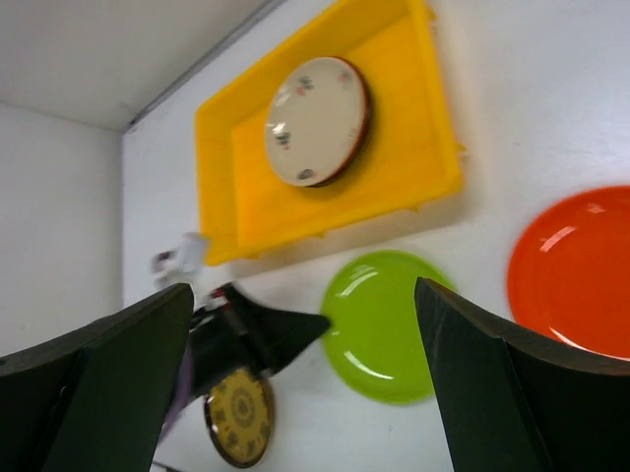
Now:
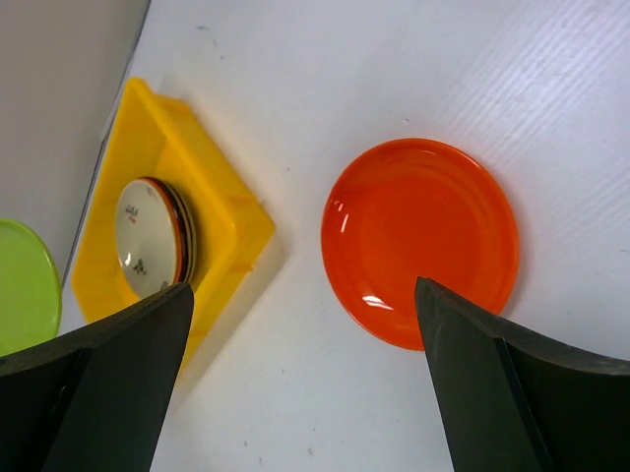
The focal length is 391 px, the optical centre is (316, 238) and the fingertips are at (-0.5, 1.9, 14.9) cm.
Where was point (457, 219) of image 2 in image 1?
out of view
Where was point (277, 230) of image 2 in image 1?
[465, 190]
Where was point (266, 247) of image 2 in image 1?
[442, 197]
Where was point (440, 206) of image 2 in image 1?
out of view
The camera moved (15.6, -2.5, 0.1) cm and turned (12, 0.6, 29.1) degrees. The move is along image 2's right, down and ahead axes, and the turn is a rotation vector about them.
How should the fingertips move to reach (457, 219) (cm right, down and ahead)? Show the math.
Same point in image 1: out of view, so can't triangulate
Depth ≈ 25.9 cm
Right of the camera = (x - centre x) * depth / focal length = (457 - 316) * 25.9 / 391 = 9.3 cm
Down from the camera = (y - centre y) * depth / focal length = (219 - 238) * 25.9 / 391 = -1.3 cm
From the fingertips = (right, down, depth) - fingertips = (9.3, -1.3, 25.9) - (-0.5, 1.9, 14.9) = (9.8, -3.2, 11.0) cm
Would the fingertips close on that exact spot? no
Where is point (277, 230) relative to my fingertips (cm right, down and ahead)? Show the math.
Same point in image 1: (465, 190)
Lens distortion: small
Corrected for the turn = (465, 190) rotated by (-12, -0.6, -29.1) degrees = (436, 205)
Parallax in x = 436 - 277 = 159 px
Pixels from centre = 436 - 316 = 120 px
Depth = (focal length * move right - pixels from centre * move ahead) / parallax = (391 * 15.6 - 120 * 0.1) / 159 = (6099.6 - 12) / 159 = 6087.6 / 159 = 38.3 cm
Right of the camera = (x - centre x) * depth / focal length = (277 - 316) * 38.3 / 391 = -3.8 cm
Down from the camera = (y - centre y) * depth / focal length = (230 - 238) * 38.3 / 391 = -0.8 cm
From the fingertips = (right, down, depth) - fingertips = (-3.8, -0.8, 38.3) - (-0.5, 1.9, 14.9) = (-3.3, -2.7, 23.4) cm
Would the fingertips close on that exact spot? no
